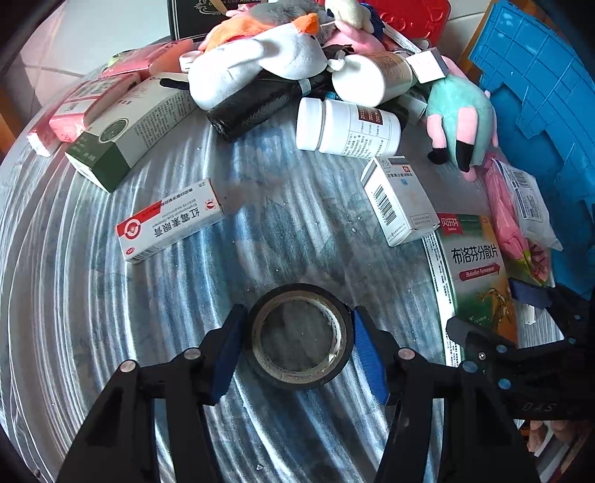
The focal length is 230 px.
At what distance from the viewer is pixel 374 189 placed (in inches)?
6.20

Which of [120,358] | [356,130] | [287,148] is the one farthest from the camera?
[287,148]

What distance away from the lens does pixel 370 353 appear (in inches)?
3.33

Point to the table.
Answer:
(74,297)

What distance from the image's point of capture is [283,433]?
0.339 feet

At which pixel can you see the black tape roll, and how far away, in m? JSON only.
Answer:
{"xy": [299, 336], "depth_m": 0.125}

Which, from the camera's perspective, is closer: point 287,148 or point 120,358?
point 120,358

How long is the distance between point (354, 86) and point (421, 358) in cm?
19.5

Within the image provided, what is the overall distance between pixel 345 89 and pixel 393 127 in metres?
0.056

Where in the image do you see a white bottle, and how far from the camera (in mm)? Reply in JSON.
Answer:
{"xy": [348, 126], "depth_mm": 144}

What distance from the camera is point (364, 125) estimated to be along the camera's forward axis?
0.144 m

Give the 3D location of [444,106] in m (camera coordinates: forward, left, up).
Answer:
(0.157, -0.146, 0.144)

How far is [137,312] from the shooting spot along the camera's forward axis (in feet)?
0.383

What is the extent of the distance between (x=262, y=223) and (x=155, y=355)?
0.111 metres

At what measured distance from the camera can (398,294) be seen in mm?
143

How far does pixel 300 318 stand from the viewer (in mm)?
129

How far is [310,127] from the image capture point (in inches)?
5.76

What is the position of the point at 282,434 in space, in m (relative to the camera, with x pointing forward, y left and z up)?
(0.103, 0.009, -0.108)

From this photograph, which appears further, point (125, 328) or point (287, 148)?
point (287, 148)
